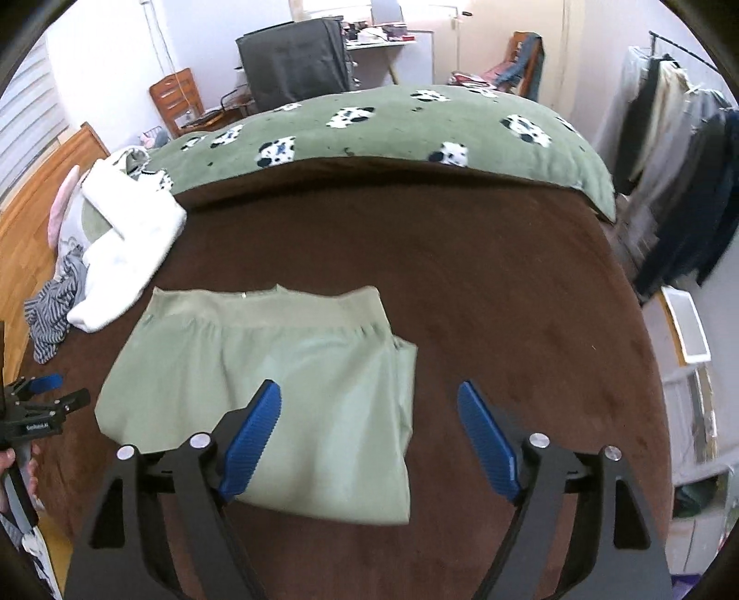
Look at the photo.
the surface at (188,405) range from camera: 38.9 cm.
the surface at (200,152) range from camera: 61.4 cm.
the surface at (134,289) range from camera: 53.8 cm.
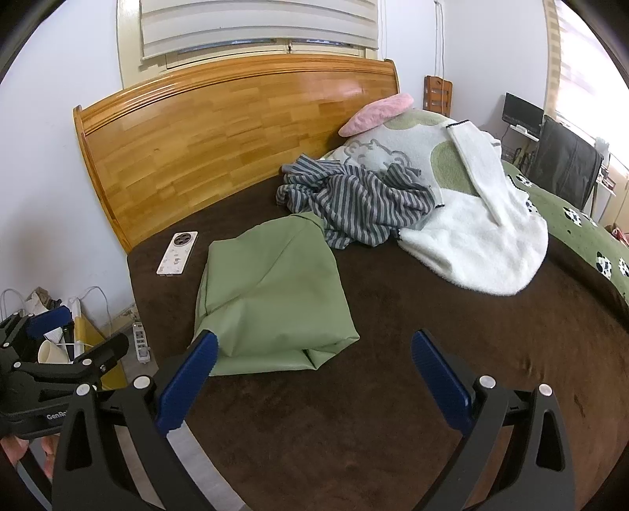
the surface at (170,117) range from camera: 51.3 cm.
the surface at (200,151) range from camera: 63.3 cm.
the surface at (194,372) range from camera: 8.7 cm.
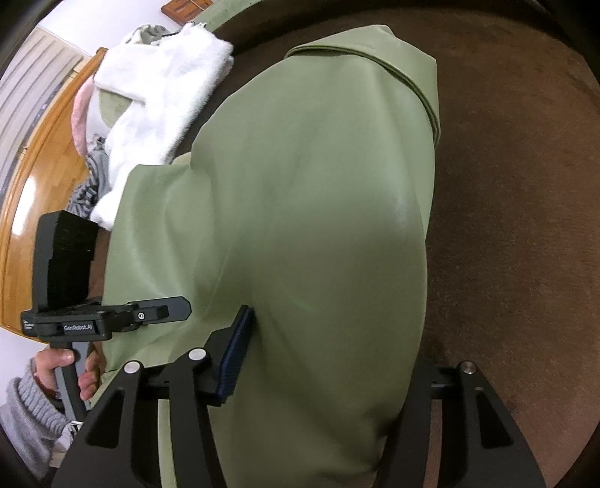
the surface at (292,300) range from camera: 8.4 cm.
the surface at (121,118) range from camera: 38.2 cm.
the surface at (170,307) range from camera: 15.4 cm.
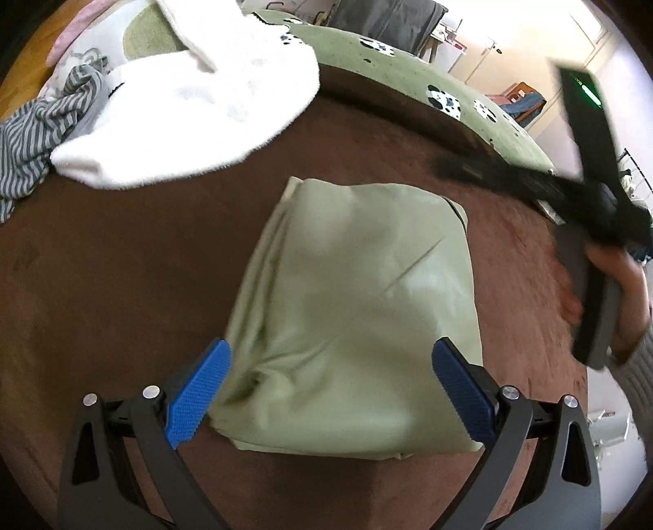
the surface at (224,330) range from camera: 23.1 cm.
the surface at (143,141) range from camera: 26.1 cm.
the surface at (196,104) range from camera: 30.1 cm.
